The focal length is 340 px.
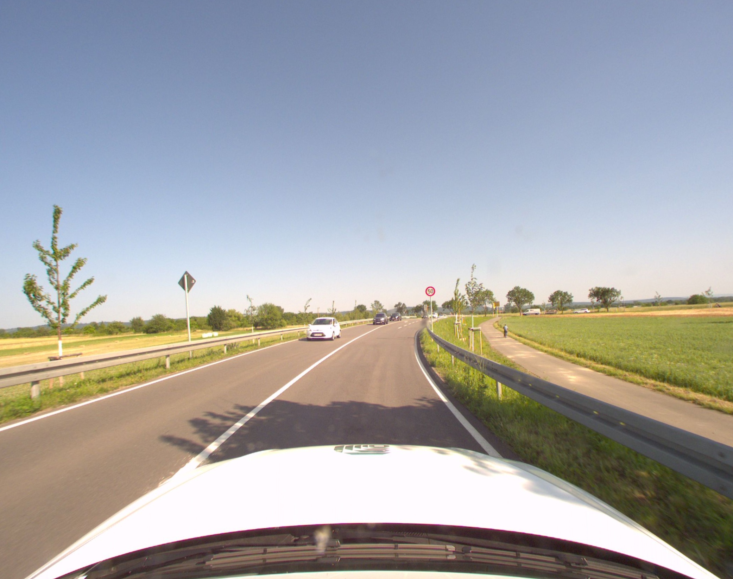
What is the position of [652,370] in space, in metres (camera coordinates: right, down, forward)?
(12.72, 3.62, 15.32)

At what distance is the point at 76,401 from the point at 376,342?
14.2 m

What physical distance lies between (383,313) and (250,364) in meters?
41.7

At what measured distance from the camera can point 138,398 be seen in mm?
6196

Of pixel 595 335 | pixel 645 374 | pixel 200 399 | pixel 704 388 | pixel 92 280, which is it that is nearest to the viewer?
pixel 200 399

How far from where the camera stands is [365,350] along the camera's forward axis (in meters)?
14.6

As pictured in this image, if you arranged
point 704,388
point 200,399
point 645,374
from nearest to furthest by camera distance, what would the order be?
point 200,399 → point 704,388 → point 645,374

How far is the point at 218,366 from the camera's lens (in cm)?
1014

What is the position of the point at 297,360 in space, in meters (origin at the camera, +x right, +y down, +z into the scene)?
(-2.36, 2.43, 11.49)

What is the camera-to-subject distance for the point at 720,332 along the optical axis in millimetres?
28802

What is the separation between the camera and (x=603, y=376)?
52.1ft

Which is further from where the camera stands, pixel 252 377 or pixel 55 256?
pixel 55 256

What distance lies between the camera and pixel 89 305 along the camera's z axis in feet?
33.8

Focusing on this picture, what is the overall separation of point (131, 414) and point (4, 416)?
6.03 ft

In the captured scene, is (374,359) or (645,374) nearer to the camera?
(374,359)

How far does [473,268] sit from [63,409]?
18844 millimetres

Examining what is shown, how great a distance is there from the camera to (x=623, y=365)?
17.3m

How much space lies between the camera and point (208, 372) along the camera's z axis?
9048mm

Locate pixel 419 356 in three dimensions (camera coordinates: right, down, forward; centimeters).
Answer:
(194, 246, 1254)

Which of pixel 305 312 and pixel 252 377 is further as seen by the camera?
pixel 305 312

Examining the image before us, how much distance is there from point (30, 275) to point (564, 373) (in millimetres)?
21142

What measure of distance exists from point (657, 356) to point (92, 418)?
23.4 m

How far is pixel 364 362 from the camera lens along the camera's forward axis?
35.5ft
